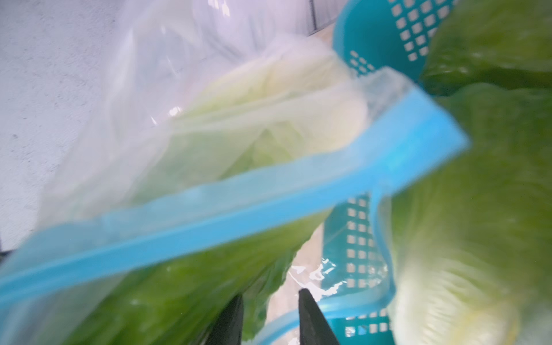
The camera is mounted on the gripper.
What's the distance to point (59, 25) from the camera position, in mm? Just the number. 402
Tell me how far into the scene point (466, 307) sits, measured from the camera. Report lengths in mm. Just the number. 101
what depth is point (495, 13) at
Report lengths in mm. Just the number. 108
What's the distance to point (312, 294) from the camera position, in mm? Just the number. 170
